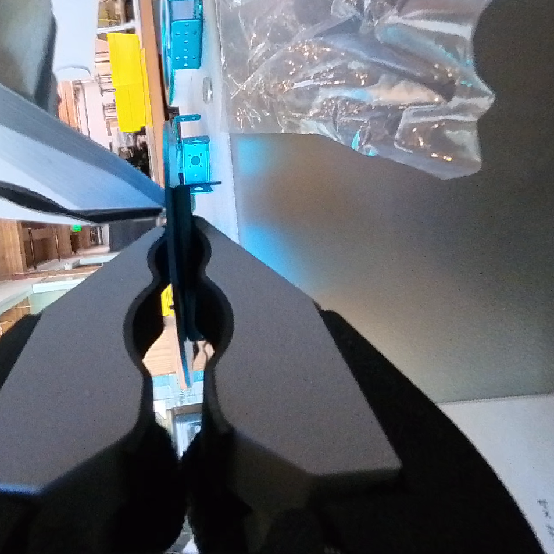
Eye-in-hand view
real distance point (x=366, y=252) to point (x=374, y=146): 1.3 inches
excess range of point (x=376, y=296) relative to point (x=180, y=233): 1.7 inches
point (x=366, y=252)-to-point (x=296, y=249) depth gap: 2.6 inches
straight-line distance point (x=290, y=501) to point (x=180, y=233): 2.7 inches
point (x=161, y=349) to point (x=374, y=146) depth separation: 104.6 inches
